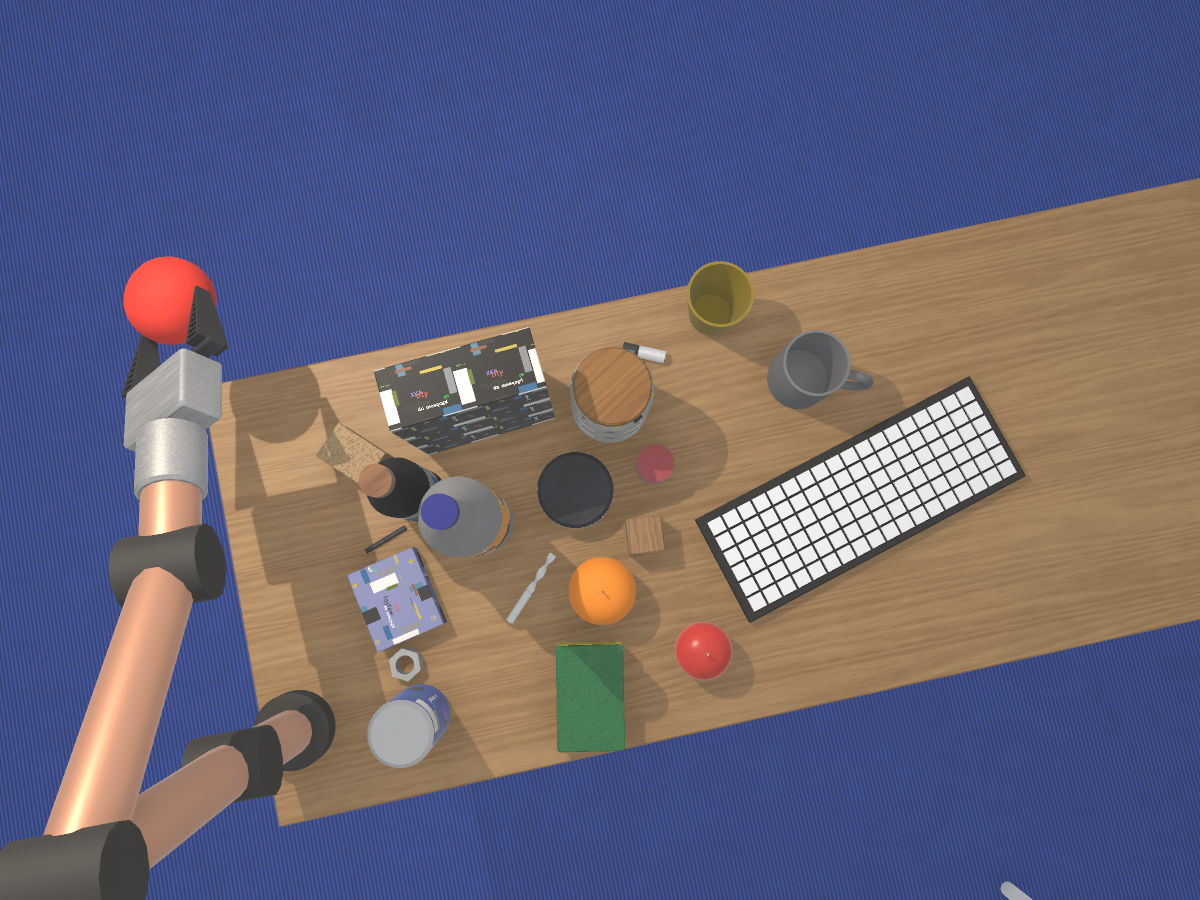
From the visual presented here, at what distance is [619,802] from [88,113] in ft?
6.13

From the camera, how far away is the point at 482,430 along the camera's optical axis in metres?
1.03

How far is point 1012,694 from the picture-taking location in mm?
1976

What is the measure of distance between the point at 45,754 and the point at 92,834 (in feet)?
5.37

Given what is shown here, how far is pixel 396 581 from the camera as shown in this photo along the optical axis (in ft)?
3.44

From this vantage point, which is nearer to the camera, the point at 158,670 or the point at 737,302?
the point at 158,670

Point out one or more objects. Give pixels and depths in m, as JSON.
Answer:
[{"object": "mug", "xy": [812, 370], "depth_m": 1.103}, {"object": "cube", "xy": [644, 535], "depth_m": 1.046}]

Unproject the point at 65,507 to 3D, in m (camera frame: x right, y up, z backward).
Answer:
(-1.120, -0.120, -1.995)

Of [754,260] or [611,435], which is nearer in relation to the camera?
[611,435]

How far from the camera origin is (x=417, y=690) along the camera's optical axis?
1.01 m

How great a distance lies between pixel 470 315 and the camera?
2048mm

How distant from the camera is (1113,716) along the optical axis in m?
1.97

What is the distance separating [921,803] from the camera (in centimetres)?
195.1

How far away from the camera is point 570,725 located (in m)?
1.02

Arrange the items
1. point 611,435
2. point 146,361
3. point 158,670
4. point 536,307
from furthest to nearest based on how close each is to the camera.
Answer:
point 536,307
point 611,435
point 146,361
point 158,670

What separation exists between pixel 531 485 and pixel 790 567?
306 mm

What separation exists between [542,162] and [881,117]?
756mm

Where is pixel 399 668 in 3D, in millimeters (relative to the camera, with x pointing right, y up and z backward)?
(-224, -244, -1064)
